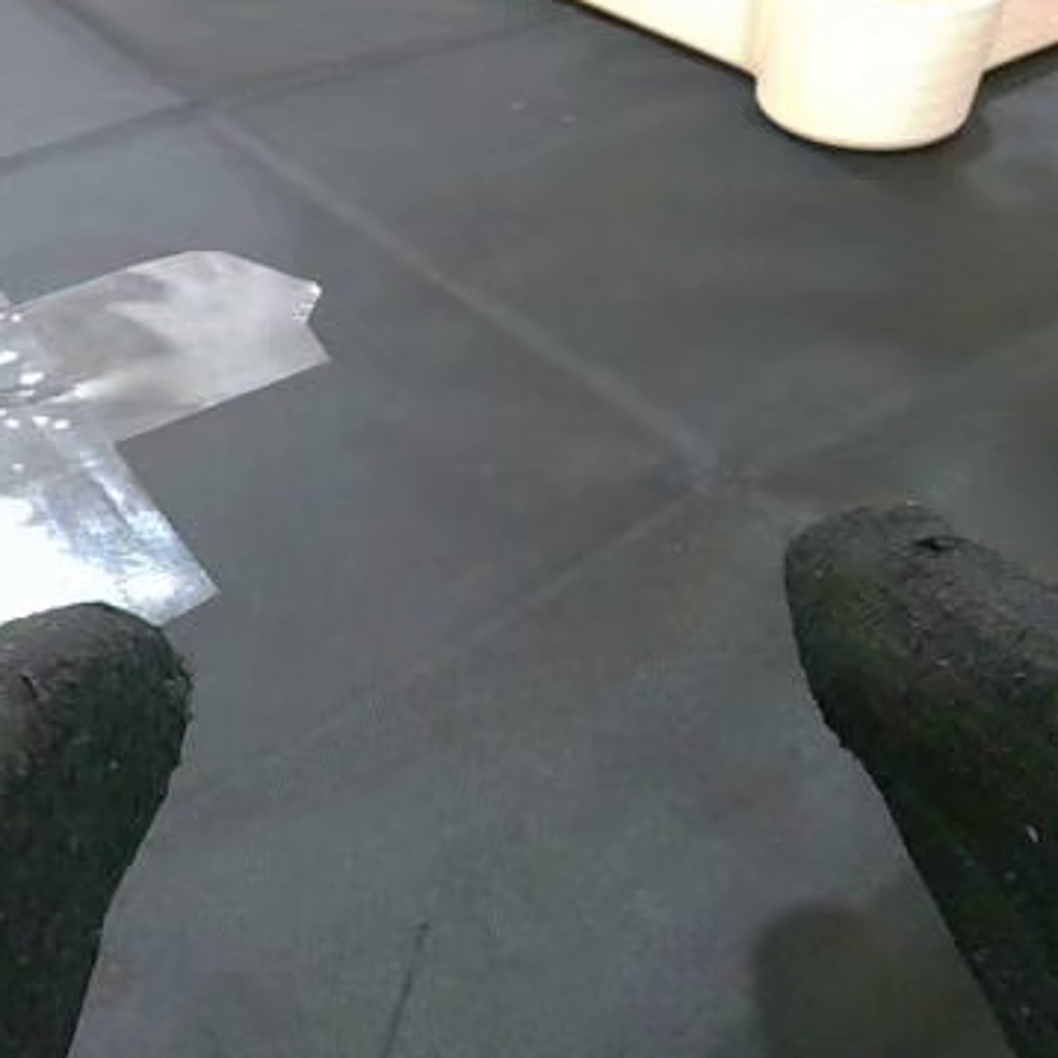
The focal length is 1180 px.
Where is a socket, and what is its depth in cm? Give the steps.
Location: (882, 39)
Edges: (761, 45), (992, 51)
Size in pixels = √((992 - 761)² + (51 - 45)²) = 231 px
Real size ≈ 5.7 cm
Distance = focal length · real size / size in pixels = 1180 · 5.7 / 231 = 29.1 cm
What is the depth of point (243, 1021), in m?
0.149
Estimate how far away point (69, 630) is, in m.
0.090
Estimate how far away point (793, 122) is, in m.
0.306
